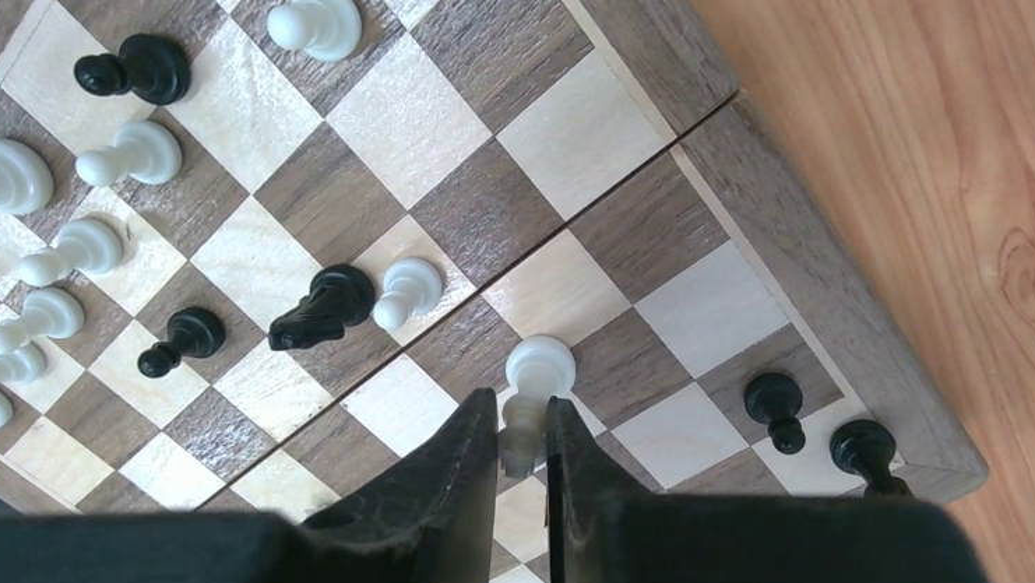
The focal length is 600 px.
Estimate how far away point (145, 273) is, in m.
0.173
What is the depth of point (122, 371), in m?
0.191
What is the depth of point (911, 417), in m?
0.171
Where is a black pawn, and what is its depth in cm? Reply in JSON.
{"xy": [196, 334], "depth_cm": 17.4}
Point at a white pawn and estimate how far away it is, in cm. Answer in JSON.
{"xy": [143, 157], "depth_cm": 14.8}
